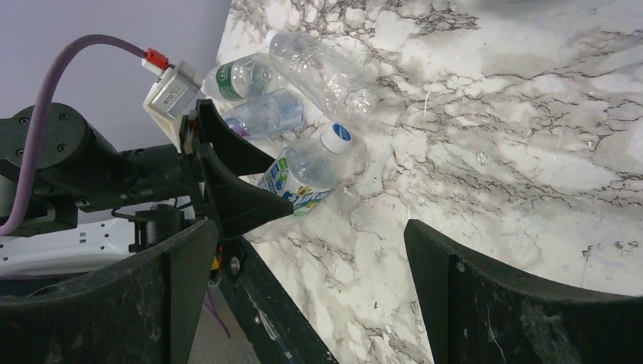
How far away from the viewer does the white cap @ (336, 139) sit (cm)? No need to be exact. 37cm.
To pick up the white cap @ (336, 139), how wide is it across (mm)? 28mm.
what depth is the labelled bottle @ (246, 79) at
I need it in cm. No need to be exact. 47cm.
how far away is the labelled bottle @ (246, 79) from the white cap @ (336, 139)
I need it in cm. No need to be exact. 19cm.
